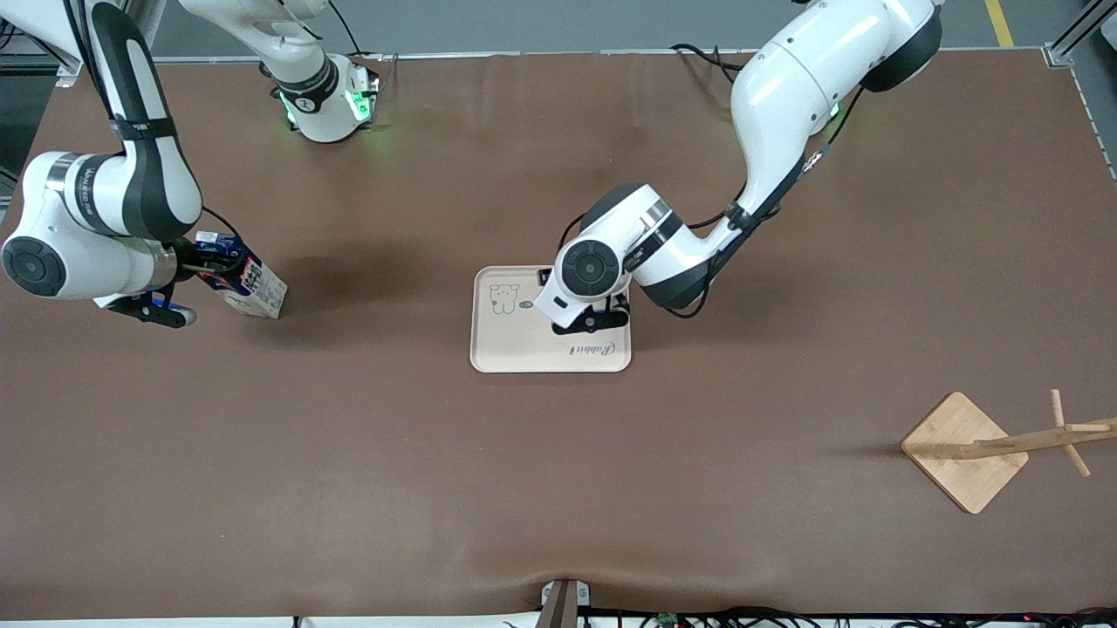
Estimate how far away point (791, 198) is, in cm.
120.7
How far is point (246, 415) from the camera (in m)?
1.074
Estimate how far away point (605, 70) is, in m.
1.322
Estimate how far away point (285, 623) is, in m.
0.943
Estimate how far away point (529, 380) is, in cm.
108.1
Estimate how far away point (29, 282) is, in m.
0.639
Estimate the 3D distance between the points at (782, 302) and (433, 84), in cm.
91.4
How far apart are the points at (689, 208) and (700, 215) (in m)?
0.026
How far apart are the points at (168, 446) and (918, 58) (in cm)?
132.3
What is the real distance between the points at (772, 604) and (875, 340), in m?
0.520
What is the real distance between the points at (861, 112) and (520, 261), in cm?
83.6
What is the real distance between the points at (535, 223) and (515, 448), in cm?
46.3
